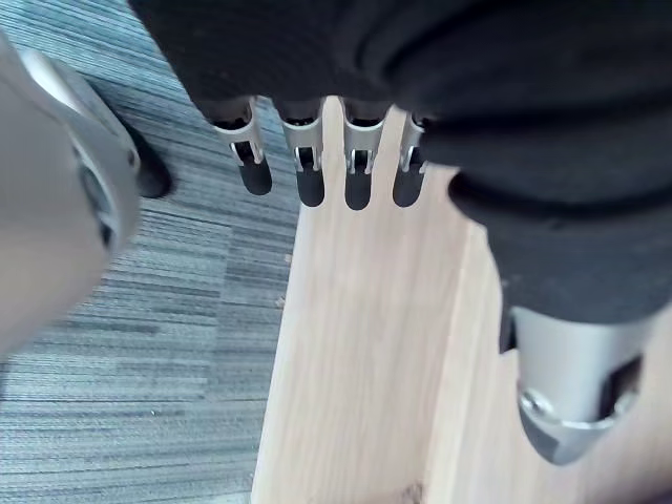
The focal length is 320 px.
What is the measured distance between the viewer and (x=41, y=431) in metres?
0.489

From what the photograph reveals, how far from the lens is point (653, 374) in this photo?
27.5 cm

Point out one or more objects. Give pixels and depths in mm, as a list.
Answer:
- pale wood board (357, 357): 609 mm
- grey striped carpet (159, 347): 542 mm

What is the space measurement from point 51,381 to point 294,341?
37.3 centimetres

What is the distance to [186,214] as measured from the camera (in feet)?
1.764

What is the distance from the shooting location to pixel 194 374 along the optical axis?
0.568 m

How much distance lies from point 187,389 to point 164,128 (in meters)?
0.443

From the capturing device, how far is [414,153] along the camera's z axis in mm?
122

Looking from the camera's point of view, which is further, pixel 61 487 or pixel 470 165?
pixel 61 487

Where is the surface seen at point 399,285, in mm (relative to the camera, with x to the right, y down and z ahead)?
(108, 47, 626)

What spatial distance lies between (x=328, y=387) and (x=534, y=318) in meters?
0.587

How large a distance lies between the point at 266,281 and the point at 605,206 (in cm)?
58.9

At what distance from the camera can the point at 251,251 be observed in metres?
0.585

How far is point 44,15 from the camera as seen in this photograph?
17.24 inches

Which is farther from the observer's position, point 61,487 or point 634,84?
point 61,487

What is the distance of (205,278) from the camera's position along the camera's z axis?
55.9 centimetres

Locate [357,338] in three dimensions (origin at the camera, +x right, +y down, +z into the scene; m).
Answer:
(0.024, 0.148, 0.606)

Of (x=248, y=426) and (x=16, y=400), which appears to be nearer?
(x=16, y=400)
